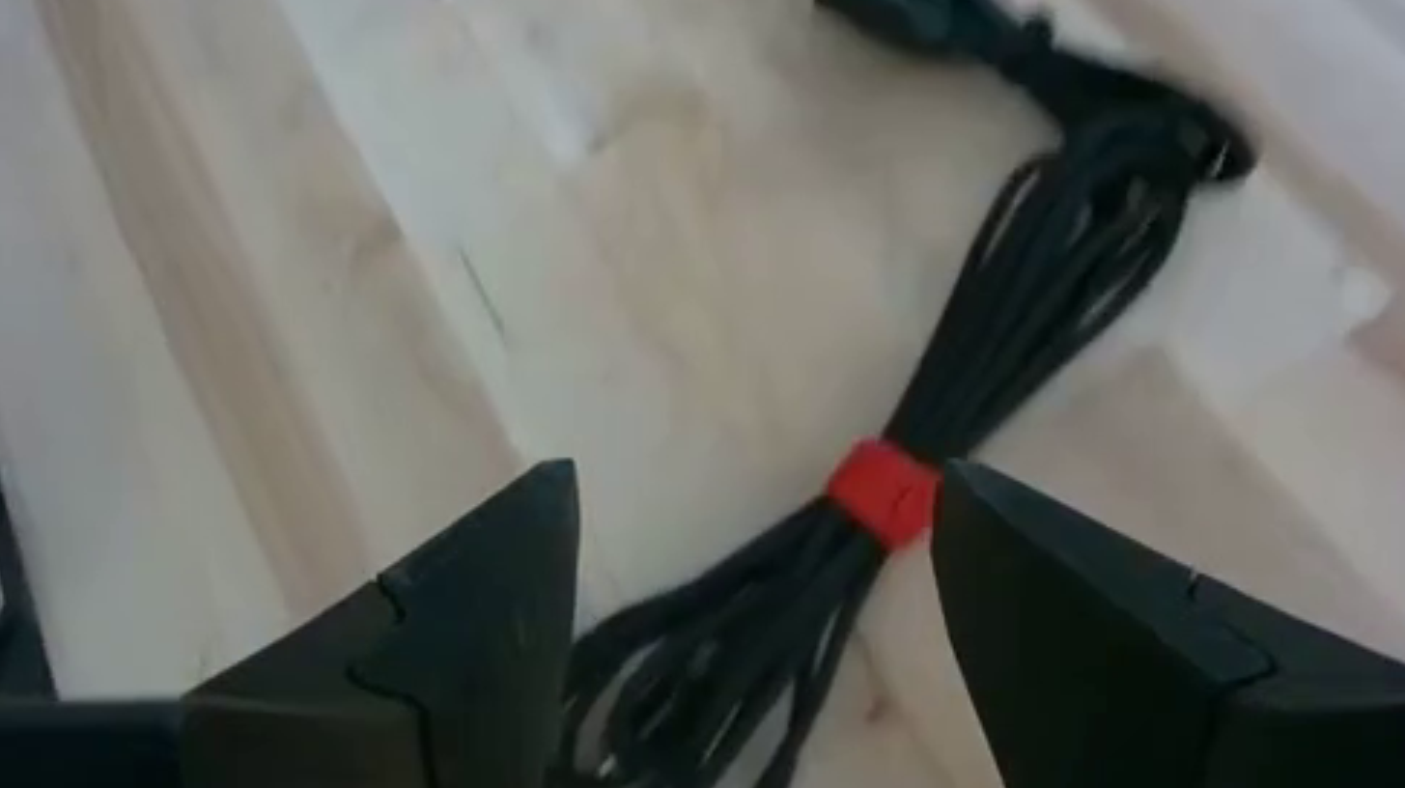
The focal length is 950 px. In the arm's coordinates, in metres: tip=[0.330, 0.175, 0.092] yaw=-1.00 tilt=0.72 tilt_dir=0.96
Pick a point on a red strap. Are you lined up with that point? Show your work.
Red strap: pixel (885, 485)
Spot straight below the gripper: (876, 567)
Offset right in the image ≈ 0.003 m
Offset up in the image ≈ 0.016 m
Image right, in the arm's axes = (cos(yaw), sin(yaw)) = (cos(-1.00), sin(-1.00)) = (0.540, -0.841)
Image up, in the arm's axes = (-sin(yaw), cos(yaw)) = (0.841, 0.540)
Move = offset right * image right + offset up * image up = 0.003 * (0.540, -0.841) + 0.016 * (0.841, 0.540) = (0.015, 0.006) m
New position = tip + move = (0.330, 0.175) + (0.015, 0.006) = (0.345, 0.181) m
Length of the move = sqrt(0.015^2 + 0.006^2) = 0.016 m
Lined up (within 0.02 m)? 0.016 < 0.02, so yes
